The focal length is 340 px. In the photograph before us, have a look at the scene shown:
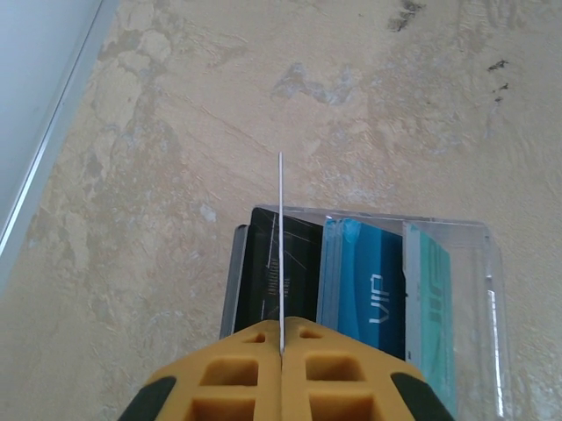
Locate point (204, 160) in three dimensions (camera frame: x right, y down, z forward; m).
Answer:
(-0.053, -0.035, 0.248)

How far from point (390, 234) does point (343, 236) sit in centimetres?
2.4

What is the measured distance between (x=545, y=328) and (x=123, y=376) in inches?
9.33

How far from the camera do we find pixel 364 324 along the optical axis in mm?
140

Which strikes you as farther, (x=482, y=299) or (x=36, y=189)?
(x=36, y=189)

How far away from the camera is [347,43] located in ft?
0.813

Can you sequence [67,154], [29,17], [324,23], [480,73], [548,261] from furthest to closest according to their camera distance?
[29,17]
[67,154]
[324,23]
[480,73]
[548,261]

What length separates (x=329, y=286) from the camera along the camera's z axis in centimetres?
13.9

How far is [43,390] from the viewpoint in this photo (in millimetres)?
224

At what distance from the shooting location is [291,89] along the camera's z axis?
9.76 inches

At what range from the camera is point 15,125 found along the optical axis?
35.0cm

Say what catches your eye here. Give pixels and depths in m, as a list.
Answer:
- teal card (435, 307): 0.147 m

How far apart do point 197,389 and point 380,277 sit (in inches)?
4.17

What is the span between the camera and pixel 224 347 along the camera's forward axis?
2.94 inches

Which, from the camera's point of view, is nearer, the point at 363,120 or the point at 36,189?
the point at 363,120

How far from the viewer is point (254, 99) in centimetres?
25.4

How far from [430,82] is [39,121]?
1.295 feet

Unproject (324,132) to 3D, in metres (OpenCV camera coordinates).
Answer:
(0.032, -0.051, 0.230)
